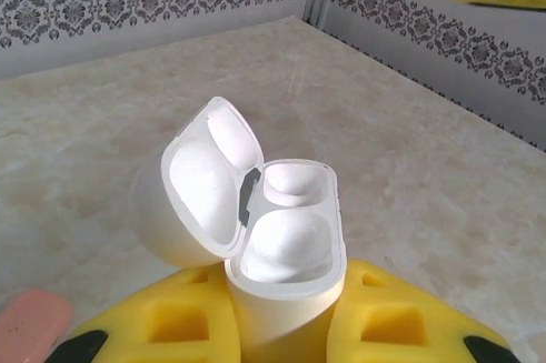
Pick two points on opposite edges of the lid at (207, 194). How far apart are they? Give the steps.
True size ≈ 2.1 cm
Endpoints: (164, 150), (244, 232)
Size in the image = √((244 - 164)² + (232 - 150)²) = 115 px
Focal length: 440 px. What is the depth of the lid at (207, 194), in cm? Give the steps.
Depth = focal length · true size / size in the image = 440 · 2.1 / 115 = 8.0 cm
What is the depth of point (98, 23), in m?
0.62
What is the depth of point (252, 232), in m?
0.08
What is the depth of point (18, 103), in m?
0.52
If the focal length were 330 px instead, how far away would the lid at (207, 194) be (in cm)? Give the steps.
Depth = focal length · true size / size in the image = 330 · 2.1 / 115 = 6.0 cm
